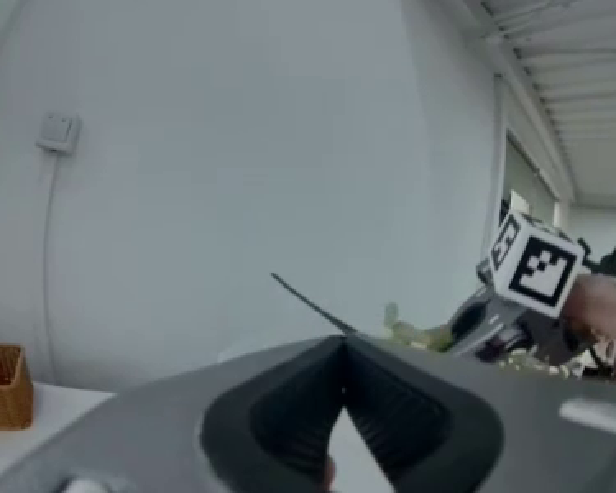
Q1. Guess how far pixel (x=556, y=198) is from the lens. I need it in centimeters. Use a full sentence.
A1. The camera is separated from pixel (x=556, y=198) by 304.6 cm.

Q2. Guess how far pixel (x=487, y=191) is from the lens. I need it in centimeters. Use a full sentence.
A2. The camera is separated from pixel (x=487, y=191) by 133.0 cm.

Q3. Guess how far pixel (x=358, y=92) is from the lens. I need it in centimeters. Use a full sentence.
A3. The camera is separated from pixel (x=358, y=92) by 74.8 cm.

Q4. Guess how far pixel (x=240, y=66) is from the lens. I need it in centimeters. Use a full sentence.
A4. The camera is separated from pixel (x=240, y=66) by 56.1 cm.

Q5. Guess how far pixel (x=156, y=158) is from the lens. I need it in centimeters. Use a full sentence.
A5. The camera is separated from pixel (x=156, y=158) by 52.6 cm.

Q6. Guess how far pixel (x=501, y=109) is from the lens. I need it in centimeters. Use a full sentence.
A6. The camera is separated from pixel (x=501, y=109) by 127.9 cm.

